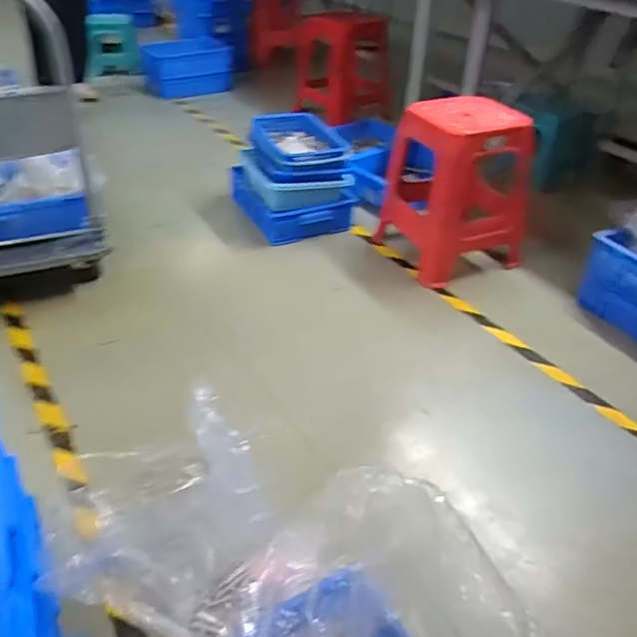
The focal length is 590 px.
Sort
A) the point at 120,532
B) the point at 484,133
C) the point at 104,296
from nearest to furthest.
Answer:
the point at 120,532, the point at 484,133, the point at 104,296

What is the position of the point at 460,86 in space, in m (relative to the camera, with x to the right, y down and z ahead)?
(0.475, -0.774, 1.958)

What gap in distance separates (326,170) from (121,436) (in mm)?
997

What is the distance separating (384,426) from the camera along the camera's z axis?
56.41 inches

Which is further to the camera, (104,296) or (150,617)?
(104,296)

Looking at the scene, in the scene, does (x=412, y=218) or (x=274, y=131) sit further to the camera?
(x=274, y=131)

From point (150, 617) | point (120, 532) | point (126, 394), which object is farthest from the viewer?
point (126, 394)

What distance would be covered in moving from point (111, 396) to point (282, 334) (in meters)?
0.51

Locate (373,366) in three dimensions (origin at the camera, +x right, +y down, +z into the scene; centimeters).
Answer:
(13.9, 12.1, 147.0)

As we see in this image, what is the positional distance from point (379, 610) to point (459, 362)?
0.85 meters

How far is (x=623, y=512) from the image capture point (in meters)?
1.26

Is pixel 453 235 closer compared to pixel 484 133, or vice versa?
pixel 484 133

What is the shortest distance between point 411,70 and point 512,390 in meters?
1.26

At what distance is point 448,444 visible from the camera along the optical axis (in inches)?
52.32

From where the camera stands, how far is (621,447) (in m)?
1.23

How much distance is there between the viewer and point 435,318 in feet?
4.99

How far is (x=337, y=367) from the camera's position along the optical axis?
1528 mm

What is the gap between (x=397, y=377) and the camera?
56.37 inches

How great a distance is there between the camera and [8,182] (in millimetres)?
1512

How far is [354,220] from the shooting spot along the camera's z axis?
182.3 centimetres

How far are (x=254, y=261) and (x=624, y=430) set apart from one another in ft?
3.55

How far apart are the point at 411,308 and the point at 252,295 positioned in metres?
0.45

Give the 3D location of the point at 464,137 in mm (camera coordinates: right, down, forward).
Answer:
(350, -433, 1403)
